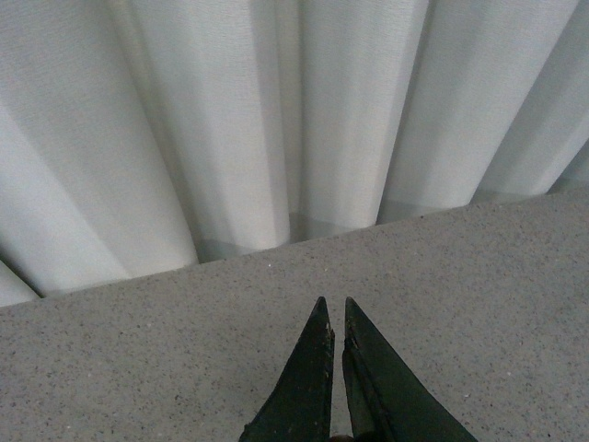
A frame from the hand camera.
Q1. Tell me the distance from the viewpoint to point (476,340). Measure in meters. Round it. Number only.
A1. 0.35

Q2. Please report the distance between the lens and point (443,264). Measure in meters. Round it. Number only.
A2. 0.40

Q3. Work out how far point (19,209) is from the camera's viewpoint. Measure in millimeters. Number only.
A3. 299

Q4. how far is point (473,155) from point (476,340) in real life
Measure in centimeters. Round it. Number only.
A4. 19

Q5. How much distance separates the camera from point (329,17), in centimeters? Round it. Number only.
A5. 28

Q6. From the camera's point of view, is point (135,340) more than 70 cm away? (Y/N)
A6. N

